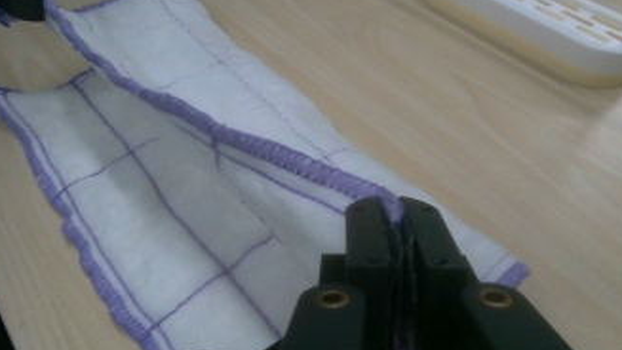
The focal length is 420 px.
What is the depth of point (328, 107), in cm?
24.0
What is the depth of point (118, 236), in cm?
19.1
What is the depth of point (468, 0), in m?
0.273
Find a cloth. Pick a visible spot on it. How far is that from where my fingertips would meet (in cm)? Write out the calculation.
Where the fingertips would meet: pixel (381, 227), depth ≈ 11.2 cm
Cloth: pixel (202, 177), depth ≈ 20.3 cm
Ahead = object depth - fingertip depth = 20.3 - 11.2 = 9.1 cm
Right of the fingertips ≈ -8.1 cm
Down from the fingertips ≈ -1.9 cm
Total distance = √(ahead² + right² + down²) = √(9.1² + (-8.1)² + (-1.9)²) = 12.3 cm
